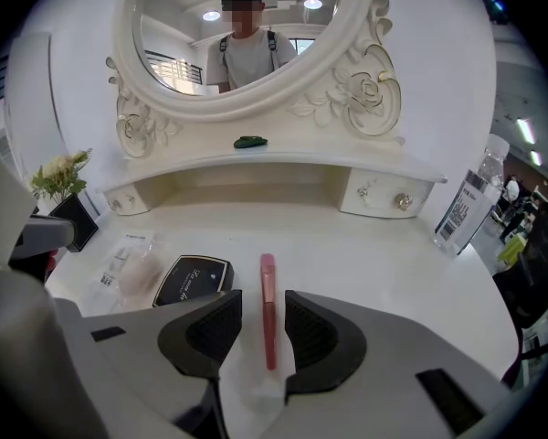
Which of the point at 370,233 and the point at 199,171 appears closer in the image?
the point at 370,233

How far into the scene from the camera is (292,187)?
28.0 centimetres

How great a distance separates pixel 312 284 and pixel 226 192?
23.9cm

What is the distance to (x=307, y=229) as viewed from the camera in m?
0.185

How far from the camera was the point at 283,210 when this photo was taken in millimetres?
219

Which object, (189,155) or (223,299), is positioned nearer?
(223,299)

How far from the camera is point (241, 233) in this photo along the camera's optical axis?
18.4 cm

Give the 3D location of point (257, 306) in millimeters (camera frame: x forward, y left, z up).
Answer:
(109, 14, -77)

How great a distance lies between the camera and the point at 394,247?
14.6cm

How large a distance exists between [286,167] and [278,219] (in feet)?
0.428

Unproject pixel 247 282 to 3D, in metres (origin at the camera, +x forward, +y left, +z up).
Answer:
(0.129, 0.026, -0.062)

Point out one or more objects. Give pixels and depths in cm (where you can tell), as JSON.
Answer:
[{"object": "pale puff", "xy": [128, 264]}, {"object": "pink makeup stick", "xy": [267, 284], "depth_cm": 12.2}, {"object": "black compact", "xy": [193, 279], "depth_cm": 11.0}]

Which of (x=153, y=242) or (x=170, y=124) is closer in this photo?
(x=153, y=242)

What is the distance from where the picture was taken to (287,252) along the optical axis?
15.5 cm

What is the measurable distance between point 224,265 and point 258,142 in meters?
0.176

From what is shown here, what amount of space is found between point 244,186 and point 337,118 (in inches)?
8.98

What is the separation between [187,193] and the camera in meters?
0.289

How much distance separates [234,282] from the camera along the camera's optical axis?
128 mm
